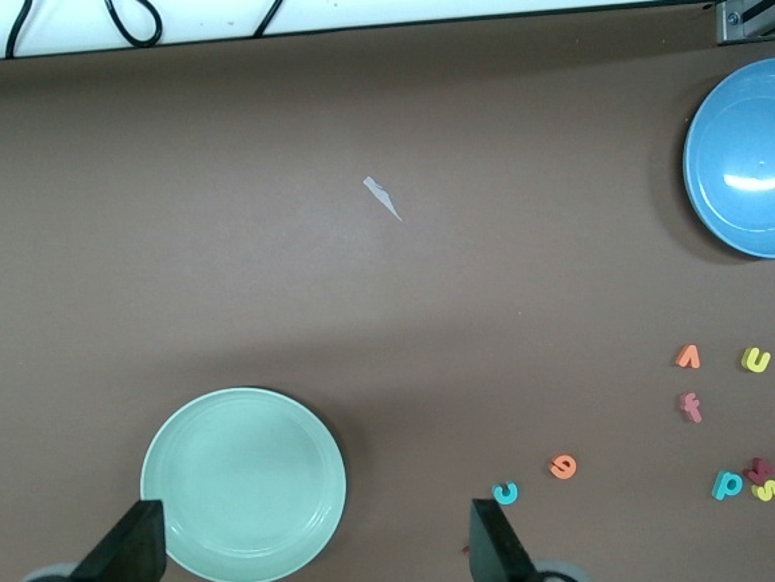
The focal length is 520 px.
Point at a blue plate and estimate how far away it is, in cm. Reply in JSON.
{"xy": [728, 158], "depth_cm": 52.5}
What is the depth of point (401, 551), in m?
0.541
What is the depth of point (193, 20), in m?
0.493
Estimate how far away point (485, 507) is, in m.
0.141
